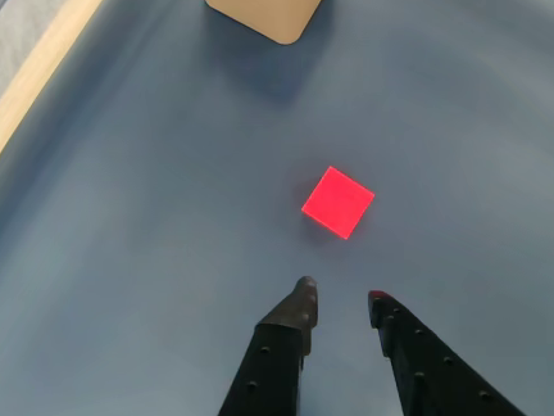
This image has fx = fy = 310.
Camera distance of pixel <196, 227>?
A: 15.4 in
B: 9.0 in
B
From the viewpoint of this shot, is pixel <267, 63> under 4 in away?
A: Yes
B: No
B
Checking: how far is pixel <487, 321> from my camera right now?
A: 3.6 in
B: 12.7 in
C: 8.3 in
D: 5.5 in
C
